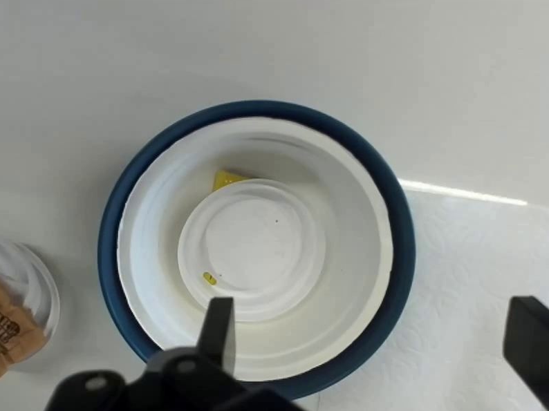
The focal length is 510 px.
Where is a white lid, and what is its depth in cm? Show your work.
Location: (254, 244)
Edge pixels: (197, 301), (305, 205)
Span in the image = √((305 - 197)² + (301 - 205)²) = 144 px
Actual span ≈ 9.4 cm
Distance from the camera = focal length × actual span / span in the image = 510 × 9.4 / 144 = 33.3 cm
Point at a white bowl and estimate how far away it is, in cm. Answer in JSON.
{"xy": [353, 275], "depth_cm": 31.6}
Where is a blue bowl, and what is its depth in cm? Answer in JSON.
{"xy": [402, 268], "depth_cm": 29.7}
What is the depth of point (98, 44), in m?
0.307
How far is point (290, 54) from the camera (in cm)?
31.7
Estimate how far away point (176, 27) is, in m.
0.308
